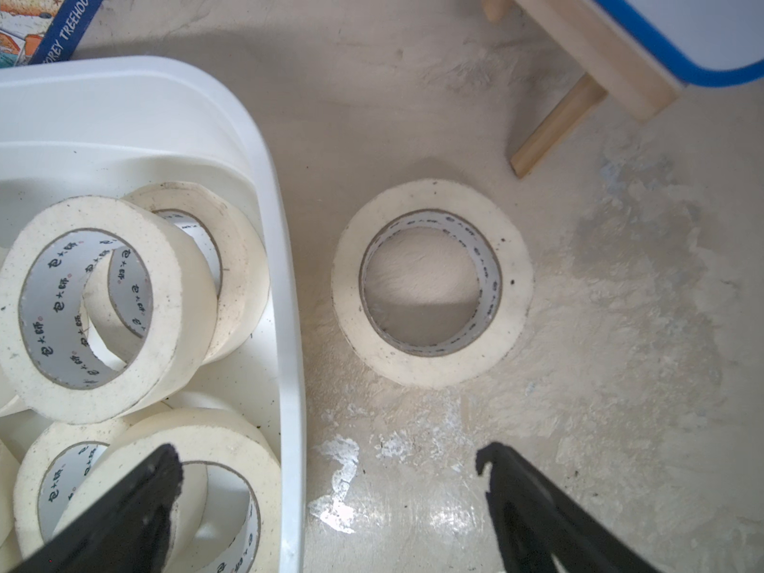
Ignoring the half of the frame that the book is in, which half remains to look at, left or right? Return JSON. Answer: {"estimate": "right"}
A lid slides in horizontally and hides the art tape roll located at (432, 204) only after hiding the book. From which side of the image does it enter: left or right? Return JSON. Answer: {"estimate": "left"}
To open up the sideways distance to the art tape roll, should the arm shift left or right as seen by the wrist camera? Return JSON. Answer: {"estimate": "left"}
Sweeping a ruler's edge bottom-to-top across the picture, which object does it meet first, the art tape roll or the book? Return JSON. Answer: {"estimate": "the art tape roll"}
